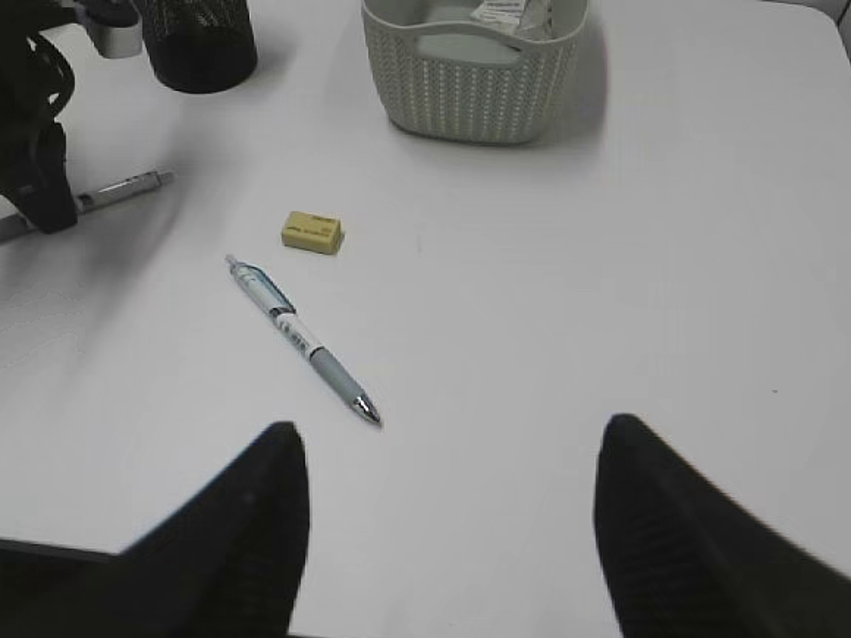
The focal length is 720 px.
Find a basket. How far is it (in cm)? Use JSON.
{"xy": [476, 81], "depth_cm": 46.1}
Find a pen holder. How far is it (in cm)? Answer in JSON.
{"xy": [197, 37], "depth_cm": 50.4}
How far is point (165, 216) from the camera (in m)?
0.455
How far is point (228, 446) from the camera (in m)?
0.362
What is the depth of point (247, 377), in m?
0.387
